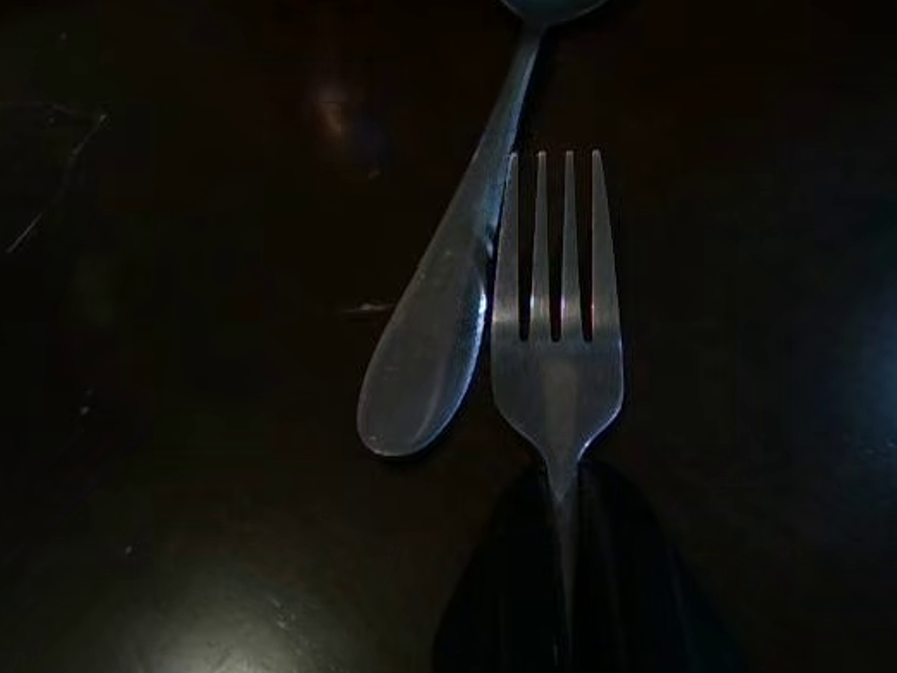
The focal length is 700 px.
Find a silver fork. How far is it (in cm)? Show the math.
Pixel: (558, 388)
Endpoints: (495, 401), (621, 397)
Size in the image = √((621 − 495)² + (401 − 397)²) = 126 px
True size ≈ 2.1 cm
Depth = focal length × true size / size in the image = 700 × 2.1 / 126 = 11.7 cm
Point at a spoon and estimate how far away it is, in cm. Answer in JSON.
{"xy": [424, 357], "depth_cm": 11.9}
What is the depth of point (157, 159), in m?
0.142
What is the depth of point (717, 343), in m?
0.119
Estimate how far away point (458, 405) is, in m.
0.117
